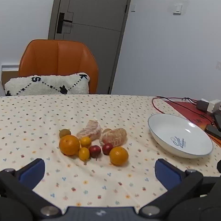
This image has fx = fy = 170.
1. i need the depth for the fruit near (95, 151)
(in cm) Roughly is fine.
About 34 cm
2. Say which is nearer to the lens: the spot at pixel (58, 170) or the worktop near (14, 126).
The spot at pixel (58, 170)
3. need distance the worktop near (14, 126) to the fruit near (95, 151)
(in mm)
About 213 mm
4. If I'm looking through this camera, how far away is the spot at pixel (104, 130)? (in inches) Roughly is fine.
About 16 in
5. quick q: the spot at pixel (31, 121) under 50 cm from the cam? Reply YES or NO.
YES
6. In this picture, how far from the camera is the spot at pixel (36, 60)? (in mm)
About 877 mm
